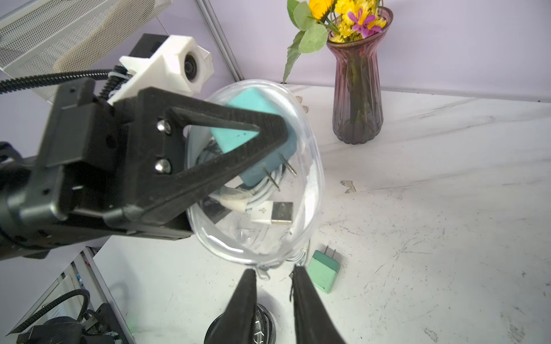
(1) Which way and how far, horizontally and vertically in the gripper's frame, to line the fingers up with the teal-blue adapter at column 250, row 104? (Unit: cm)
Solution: 1.5 cm to the left, then 6.7 cm up.
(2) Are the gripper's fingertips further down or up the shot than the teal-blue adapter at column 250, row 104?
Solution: Down.
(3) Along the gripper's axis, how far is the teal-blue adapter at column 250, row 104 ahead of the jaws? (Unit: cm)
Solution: 6.2 cm.
